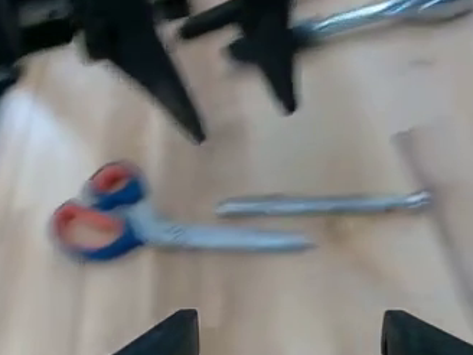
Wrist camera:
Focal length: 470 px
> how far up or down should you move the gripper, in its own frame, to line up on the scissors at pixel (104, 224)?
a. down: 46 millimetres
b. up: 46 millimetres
a. down: 46 millimetres
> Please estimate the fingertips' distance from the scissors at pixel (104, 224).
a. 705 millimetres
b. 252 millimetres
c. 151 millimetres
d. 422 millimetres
b. 252 millimetres
